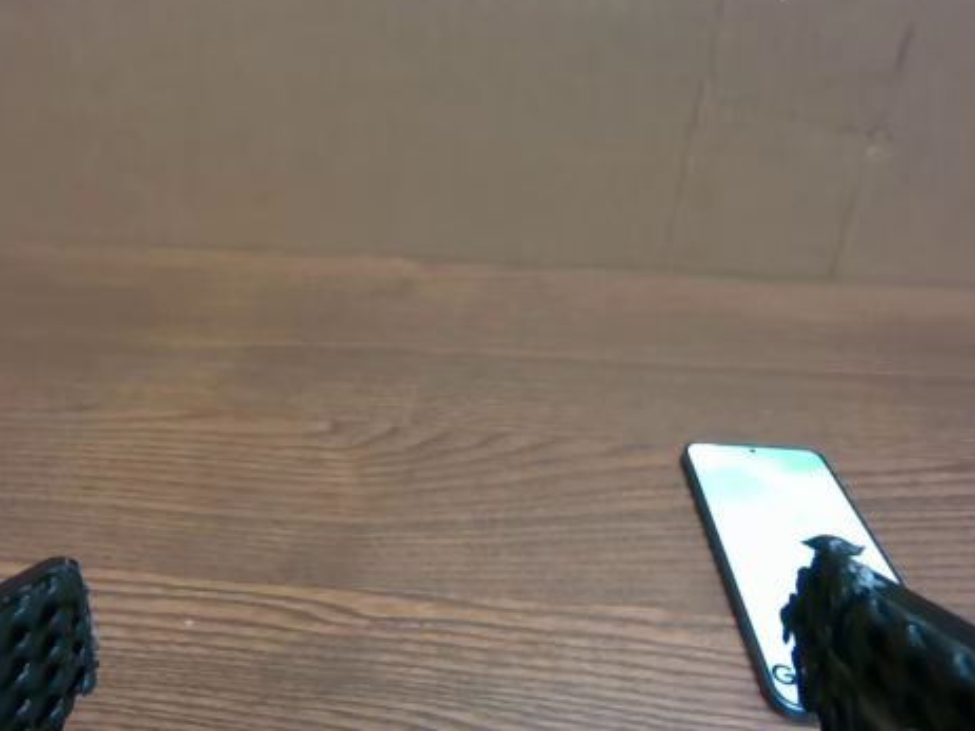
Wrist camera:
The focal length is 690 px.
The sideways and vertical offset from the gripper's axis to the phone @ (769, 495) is 178mm right and 147mm down.
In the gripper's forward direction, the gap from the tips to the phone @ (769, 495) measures 211mm.
